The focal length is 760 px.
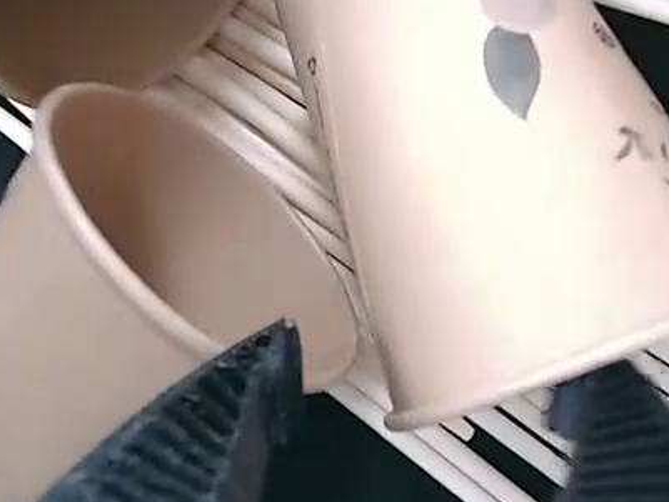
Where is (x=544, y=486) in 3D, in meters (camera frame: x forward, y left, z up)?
(0.187, -0.052, -0.058)

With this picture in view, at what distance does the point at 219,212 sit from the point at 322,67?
0.054 metres

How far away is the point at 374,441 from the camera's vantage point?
19.2cm

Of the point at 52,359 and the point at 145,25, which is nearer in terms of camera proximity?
the point at 52,359

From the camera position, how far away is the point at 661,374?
0.183m

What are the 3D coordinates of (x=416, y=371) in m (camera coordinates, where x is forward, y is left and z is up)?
(0.130, -0.014, -0.021)

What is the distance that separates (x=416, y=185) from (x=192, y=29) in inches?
3.27

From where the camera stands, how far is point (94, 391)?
12.7 cm

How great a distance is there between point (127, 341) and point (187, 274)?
65 millimetres

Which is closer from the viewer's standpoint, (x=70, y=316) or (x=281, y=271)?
(x=70, y=316)

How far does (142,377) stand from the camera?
125 mm

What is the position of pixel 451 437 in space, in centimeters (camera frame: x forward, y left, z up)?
(18.8, -2.9, -4.6)

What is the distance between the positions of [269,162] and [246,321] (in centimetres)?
4.0

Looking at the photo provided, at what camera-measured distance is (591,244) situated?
11.6cm

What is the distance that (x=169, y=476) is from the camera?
9.8 cm

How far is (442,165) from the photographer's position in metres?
0.127

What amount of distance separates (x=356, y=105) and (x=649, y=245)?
5.7 cm

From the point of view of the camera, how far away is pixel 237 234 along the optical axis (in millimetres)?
186

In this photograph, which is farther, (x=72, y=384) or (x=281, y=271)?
(x=281, y=271)

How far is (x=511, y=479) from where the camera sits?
7.44 inches
